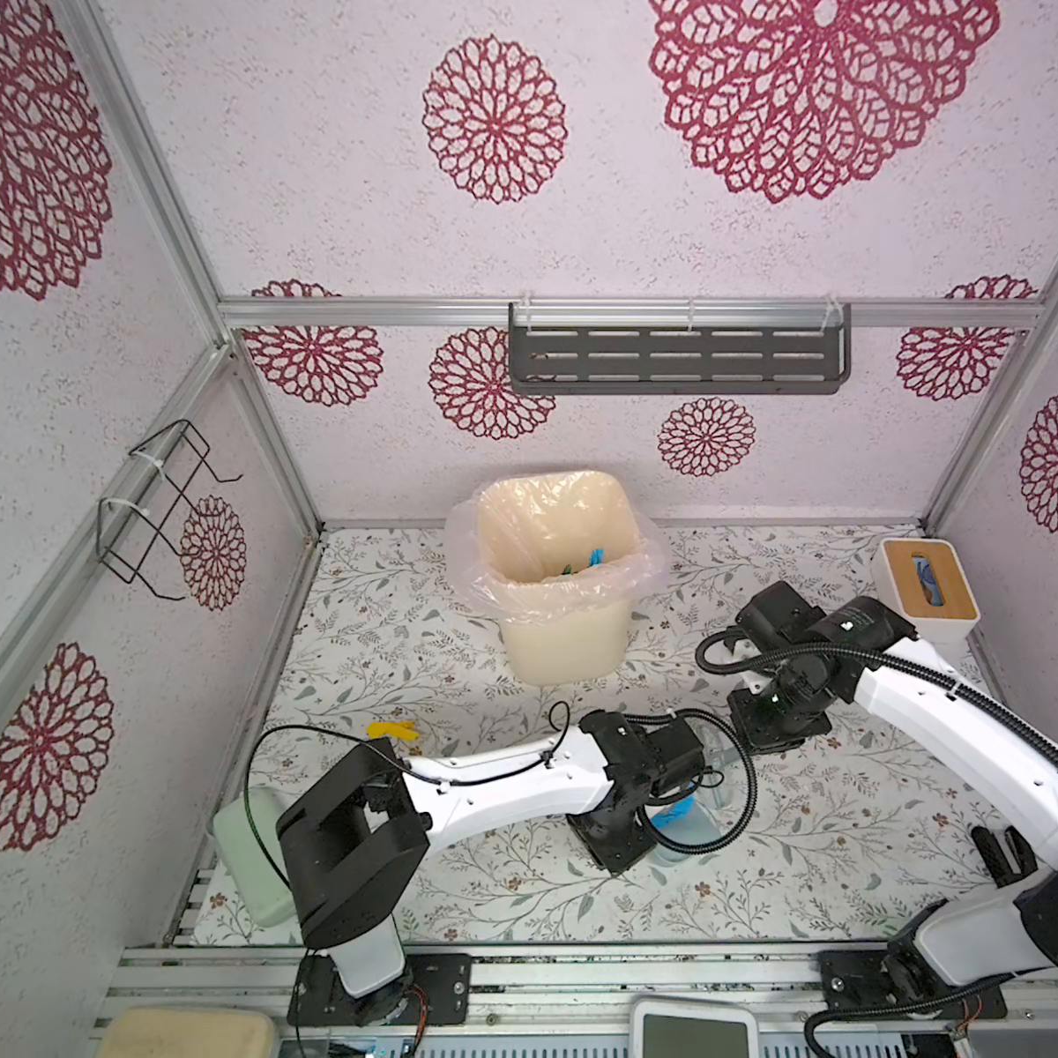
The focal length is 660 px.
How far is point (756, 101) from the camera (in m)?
0.763
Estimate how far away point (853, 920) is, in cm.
81.2
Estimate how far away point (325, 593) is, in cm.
113.2
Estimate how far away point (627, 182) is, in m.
0.827
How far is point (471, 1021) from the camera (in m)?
0.750
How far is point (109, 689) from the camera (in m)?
0.760
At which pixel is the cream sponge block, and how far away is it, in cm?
(242, 1033), 69.7 cm
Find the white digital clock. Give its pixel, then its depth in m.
(662, 1026), 0.698 m
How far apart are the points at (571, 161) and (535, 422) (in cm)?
39.8
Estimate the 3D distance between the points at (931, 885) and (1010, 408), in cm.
74.1
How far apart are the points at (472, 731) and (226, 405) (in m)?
0.635
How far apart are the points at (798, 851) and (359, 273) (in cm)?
98.3
